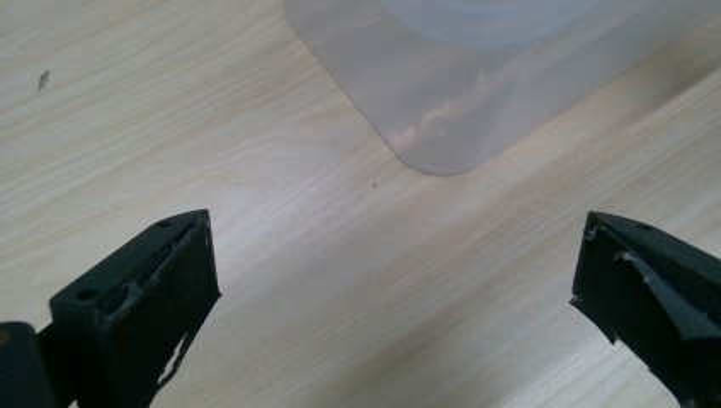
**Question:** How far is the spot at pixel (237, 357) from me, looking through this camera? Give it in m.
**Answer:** 0.160

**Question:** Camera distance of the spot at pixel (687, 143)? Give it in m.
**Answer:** 0.185

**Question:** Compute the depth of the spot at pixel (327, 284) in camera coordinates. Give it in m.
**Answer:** 0.169

